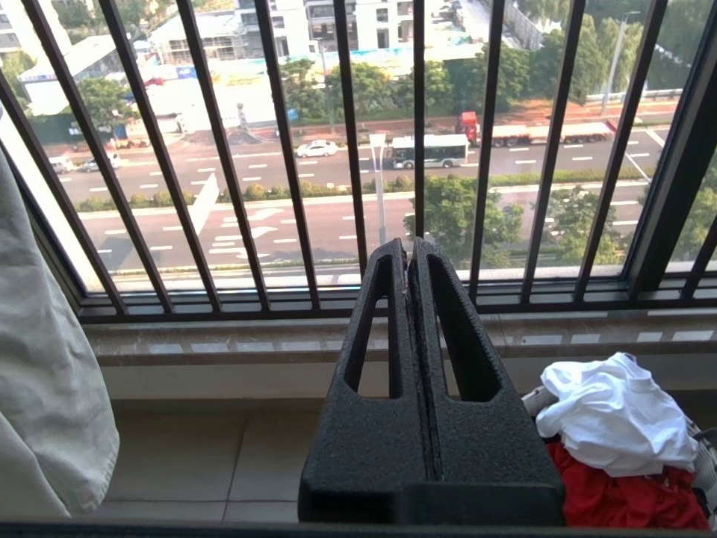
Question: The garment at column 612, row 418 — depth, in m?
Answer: 0.81 m or so.

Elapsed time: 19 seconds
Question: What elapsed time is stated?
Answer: 19 seconds

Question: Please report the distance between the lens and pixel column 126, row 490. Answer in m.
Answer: It's roughly 1.21 m from the lens.

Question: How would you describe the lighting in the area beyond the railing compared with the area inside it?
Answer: Brighter outside, dimmer inside

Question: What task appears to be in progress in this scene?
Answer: Possibly handling laundry

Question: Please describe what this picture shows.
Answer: A black gripper points towards a barred balcony railing overlooking a road with vehicles and trees, with white and red fabric piled at the lower right and a pale cloth hanging at the left.

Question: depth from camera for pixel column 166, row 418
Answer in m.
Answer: The camera is 1.34 m from pixel column 166, row 418.

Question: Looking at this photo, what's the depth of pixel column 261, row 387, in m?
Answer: It's 1.29 m away.

